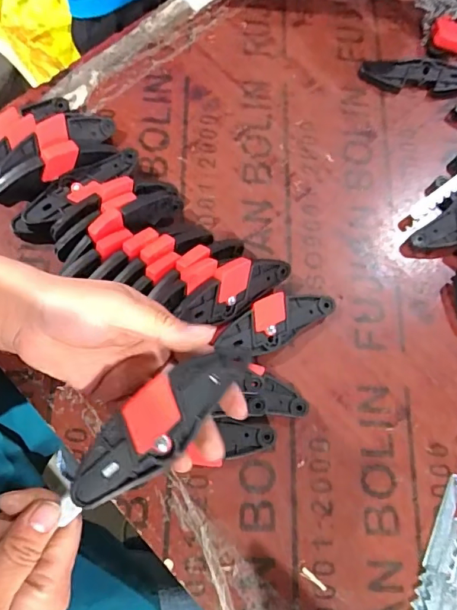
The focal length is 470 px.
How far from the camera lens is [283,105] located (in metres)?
0.56

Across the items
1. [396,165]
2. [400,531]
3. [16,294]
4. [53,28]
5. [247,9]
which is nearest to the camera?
[16,294]

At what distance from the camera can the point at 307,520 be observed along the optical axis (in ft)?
1.32

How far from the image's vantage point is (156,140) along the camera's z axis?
1.705 feet

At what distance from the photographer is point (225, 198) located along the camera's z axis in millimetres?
505

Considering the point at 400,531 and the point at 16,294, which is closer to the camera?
the point at 16,294

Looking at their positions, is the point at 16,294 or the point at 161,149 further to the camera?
the point at 161,149

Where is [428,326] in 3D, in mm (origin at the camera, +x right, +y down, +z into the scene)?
(195, 24, 480)

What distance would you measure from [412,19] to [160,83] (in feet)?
1.03

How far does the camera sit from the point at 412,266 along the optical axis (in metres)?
0.50

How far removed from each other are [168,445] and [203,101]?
0.42 meters

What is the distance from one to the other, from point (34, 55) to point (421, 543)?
0.88 meters

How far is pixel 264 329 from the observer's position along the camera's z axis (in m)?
0.44

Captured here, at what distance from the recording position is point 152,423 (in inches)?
10.35

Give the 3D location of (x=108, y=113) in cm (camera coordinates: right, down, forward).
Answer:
(-13.4, -20.9, 52.8)

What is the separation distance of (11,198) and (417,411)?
0.45m

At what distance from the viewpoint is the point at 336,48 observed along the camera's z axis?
23.21 inches

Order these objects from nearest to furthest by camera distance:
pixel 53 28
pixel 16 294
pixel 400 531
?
pixel 16 294 → pixel 400 531 → pixel 53 28

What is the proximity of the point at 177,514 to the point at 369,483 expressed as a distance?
17.4cm

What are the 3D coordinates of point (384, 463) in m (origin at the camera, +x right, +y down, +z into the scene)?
(0.141, 0.145, 0.427)

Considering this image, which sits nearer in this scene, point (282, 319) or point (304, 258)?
point (282, 319)

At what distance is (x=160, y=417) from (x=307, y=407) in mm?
197

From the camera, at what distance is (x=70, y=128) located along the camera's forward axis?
1.596 feet
